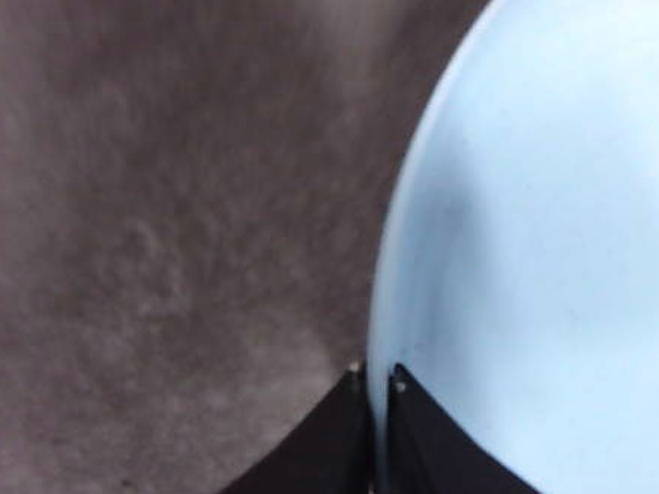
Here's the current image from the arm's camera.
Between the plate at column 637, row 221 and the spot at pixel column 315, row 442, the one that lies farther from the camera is the plate at column 637, row 221.
